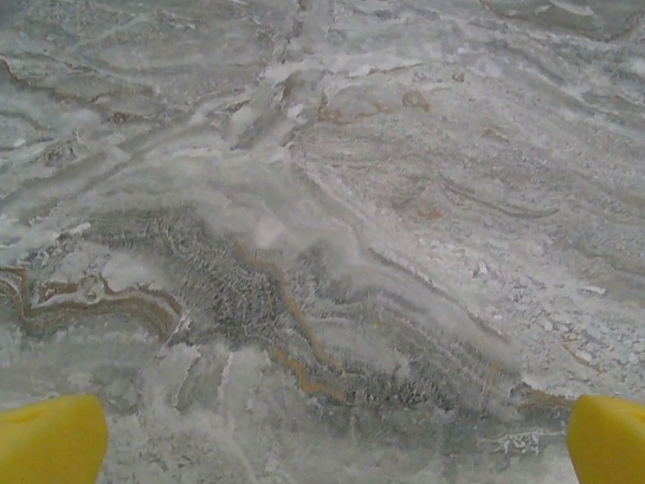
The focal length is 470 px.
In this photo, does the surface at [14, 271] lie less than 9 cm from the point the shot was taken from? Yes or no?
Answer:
No.
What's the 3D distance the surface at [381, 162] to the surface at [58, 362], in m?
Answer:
~0.146 m.
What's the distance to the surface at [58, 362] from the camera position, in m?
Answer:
~0.148 m.
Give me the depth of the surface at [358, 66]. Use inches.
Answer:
~9.9 in.
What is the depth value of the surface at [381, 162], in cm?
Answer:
~20.7 cm.
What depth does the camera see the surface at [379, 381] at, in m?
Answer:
~0.147 m.
